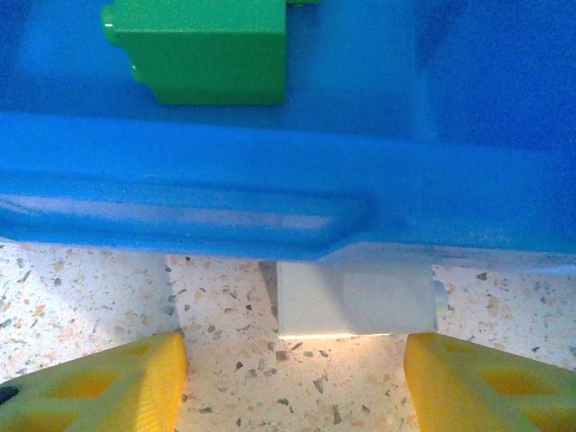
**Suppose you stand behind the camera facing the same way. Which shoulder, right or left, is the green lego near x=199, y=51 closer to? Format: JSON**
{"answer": "left"}

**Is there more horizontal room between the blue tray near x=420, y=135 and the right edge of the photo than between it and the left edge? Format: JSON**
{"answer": "no"}

